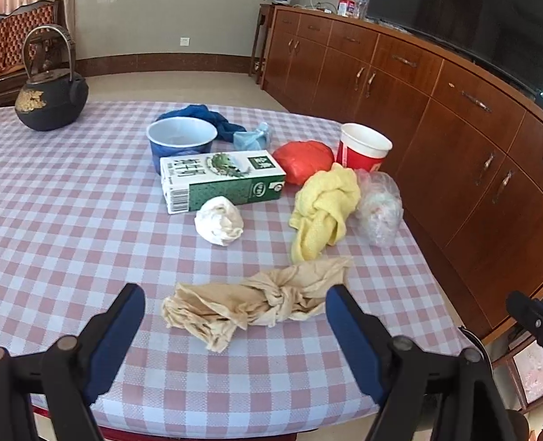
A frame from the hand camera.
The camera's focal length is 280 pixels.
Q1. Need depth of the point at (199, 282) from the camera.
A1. 21.8 cm

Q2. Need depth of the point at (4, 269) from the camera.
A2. 15.9 cm

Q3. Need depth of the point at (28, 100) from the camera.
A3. 27.2 cm

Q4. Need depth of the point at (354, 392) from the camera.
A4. 17.3 cm

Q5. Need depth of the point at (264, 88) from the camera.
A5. 211.7 cm

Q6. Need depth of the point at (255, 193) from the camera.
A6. 29.8 cm

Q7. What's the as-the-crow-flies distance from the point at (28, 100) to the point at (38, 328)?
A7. 37.4 cm

